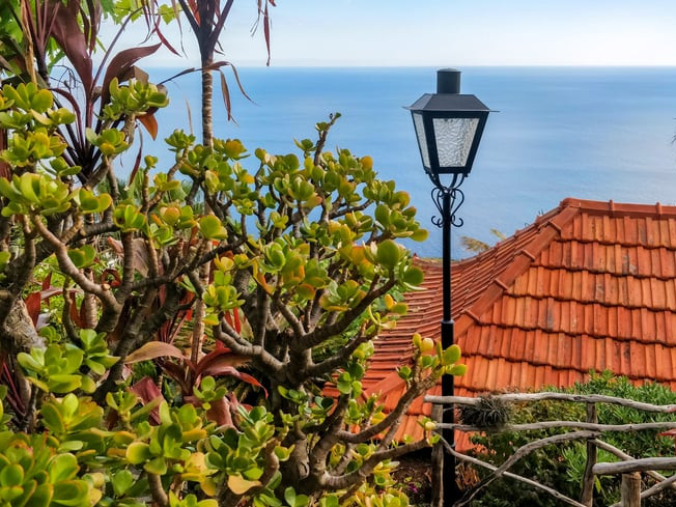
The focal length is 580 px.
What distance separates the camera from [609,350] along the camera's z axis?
3.90 meters

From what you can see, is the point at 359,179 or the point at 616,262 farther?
the point at 616,262

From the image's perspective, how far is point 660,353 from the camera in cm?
384

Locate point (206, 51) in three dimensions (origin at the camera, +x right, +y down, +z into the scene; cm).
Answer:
(-68, -104, 299)

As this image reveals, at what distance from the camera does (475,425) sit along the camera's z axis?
2.71 m

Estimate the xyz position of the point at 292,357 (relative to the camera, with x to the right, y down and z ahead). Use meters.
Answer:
(-0.10, 0.23, 1.31)

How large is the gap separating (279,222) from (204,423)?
0.48 metres

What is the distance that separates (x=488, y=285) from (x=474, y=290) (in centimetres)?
25

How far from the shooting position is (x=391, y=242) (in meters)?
0.94

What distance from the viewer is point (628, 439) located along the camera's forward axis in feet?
9.74

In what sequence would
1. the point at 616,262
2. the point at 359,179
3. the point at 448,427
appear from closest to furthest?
1. the point at 359,179
2. the point at 448,427
3. the point at 616,262

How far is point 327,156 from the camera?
1.81 meters

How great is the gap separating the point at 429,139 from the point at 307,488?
6.88 feet

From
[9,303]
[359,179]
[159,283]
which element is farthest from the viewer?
[359,179]

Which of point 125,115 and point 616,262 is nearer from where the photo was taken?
point 125,115

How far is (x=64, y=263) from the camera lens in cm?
93

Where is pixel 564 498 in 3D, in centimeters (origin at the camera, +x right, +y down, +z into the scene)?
(97, 104, 248)

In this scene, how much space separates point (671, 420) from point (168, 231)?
9.52 feet

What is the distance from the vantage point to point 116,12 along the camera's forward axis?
10.5 feet

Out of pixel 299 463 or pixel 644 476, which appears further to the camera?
pixel 644 476

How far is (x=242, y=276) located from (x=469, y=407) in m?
1.81

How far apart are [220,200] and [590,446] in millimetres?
1933

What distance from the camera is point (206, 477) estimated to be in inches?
36.9
